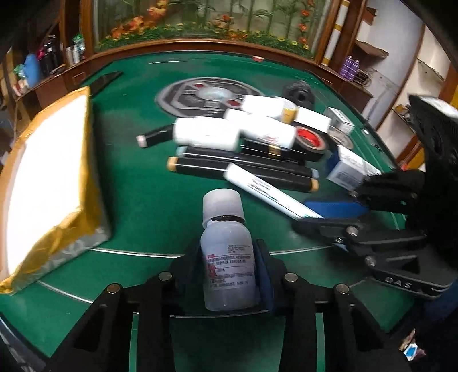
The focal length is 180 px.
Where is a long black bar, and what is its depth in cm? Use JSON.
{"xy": [212, 154], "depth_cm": 15.8}
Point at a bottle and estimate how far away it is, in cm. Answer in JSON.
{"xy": [226, 244], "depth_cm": 10.0}
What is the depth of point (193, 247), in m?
0.104
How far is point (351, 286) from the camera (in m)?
0.118
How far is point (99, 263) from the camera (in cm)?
10.4
